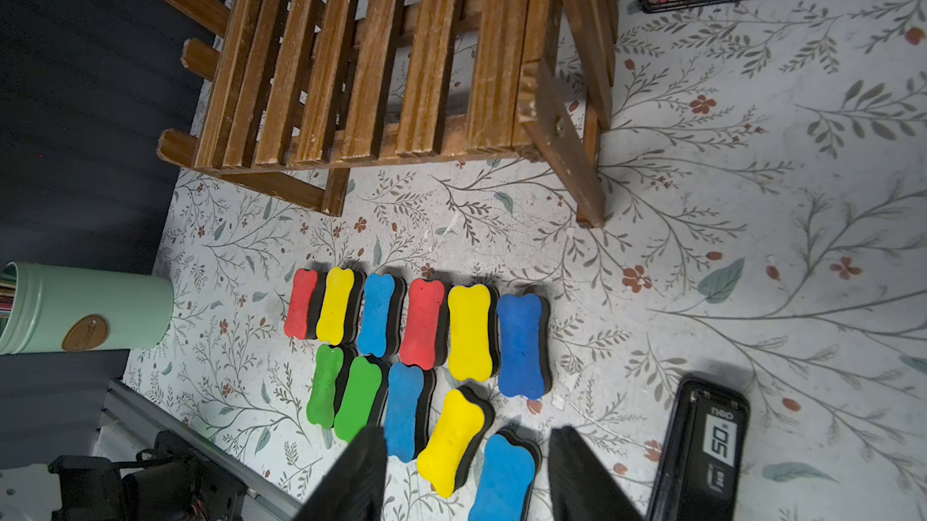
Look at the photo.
<question>The yellow eraser near (470, 302) vs the red eraser near (305, 280), closer to tool tip? Tell me briefly.</question>
<answer>The closer one is the yellow eraser.</answer>
<question>How far away along the pointing direction is the blue eraser near (522, 312) from the gripper fingertips? Tell me briefly.</question>
<answer>Roughly 15.7 cm ahead of the tips.</answer>
<question>Can you confirm the blue eraser near (522, 312) lies to the right of the end effector? Return a boolean.</question>
<answer>True</answer>
